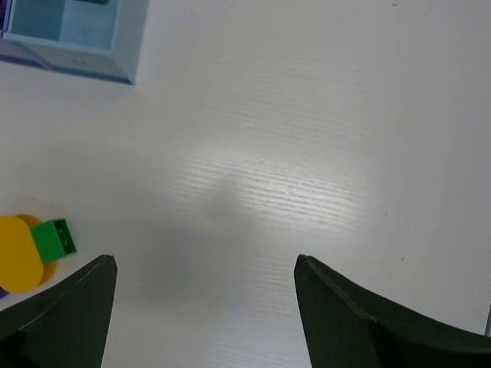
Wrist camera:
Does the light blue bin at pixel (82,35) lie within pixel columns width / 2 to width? no
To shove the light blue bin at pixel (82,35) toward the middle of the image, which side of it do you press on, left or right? left
